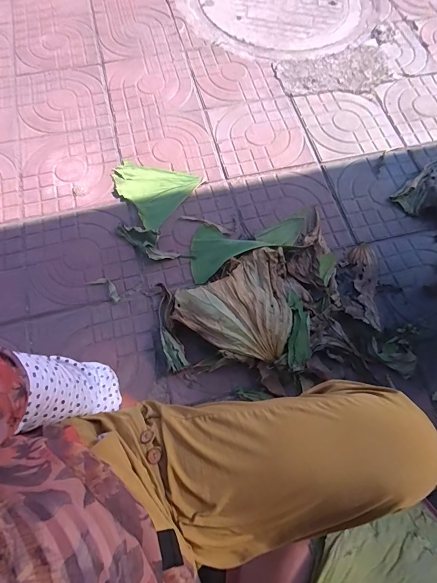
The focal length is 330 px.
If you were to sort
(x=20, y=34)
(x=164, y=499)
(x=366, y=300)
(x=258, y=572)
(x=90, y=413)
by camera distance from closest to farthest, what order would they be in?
(x=164, y=499)
(x=90, y=413)
(x=258, y=572)
(x=366, y=300)
(x=20, y=34)

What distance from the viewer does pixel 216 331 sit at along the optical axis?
758 millimetres

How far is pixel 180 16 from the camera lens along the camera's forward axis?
135.9cm

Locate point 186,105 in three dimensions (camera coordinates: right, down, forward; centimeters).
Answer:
(-11.3, -66.2, 116.7)

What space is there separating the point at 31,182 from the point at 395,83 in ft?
4.431

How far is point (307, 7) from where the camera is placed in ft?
4.798

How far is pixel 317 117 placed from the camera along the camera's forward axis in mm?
1168

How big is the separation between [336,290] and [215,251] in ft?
1.108

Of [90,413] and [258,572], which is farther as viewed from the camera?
[258,572]

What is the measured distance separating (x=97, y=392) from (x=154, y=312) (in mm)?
408

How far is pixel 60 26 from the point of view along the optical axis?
1321mm

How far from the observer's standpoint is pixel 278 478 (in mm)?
330

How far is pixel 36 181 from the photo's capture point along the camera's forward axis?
1020mm

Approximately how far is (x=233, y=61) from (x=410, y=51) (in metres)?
0.732

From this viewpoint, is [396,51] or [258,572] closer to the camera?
[258,572]

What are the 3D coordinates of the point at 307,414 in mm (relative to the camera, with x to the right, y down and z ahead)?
(94, 131, 348)

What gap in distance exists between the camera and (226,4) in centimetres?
143.3

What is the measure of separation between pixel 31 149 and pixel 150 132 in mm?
392

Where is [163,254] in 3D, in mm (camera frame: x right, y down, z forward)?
(-153, -105, 921)

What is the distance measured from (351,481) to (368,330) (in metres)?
0.568

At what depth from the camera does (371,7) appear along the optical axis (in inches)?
57.41

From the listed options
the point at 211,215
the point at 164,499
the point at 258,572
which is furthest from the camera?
the point at 211,215
